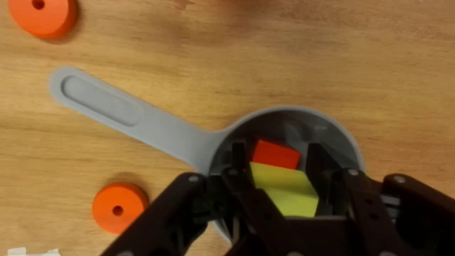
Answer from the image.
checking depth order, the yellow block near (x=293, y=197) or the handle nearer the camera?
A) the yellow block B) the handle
A) the yellow block
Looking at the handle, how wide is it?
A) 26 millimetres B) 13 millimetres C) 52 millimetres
A) 26 millimetres
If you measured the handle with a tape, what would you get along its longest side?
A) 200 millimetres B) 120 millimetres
B) 120 millimetres
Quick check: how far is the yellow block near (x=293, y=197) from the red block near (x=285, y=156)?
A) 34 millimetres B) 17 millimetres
A) 34 millimetres
